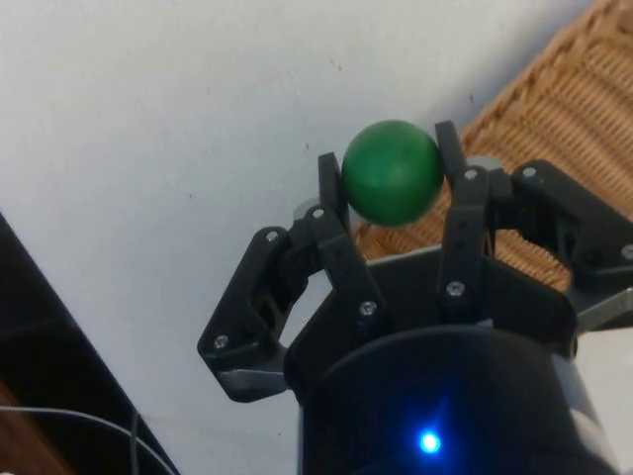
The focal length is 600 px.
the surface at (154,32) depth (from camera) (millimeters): 433
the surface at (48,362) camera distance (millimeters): 1372
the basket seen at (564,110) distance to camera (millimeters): 412
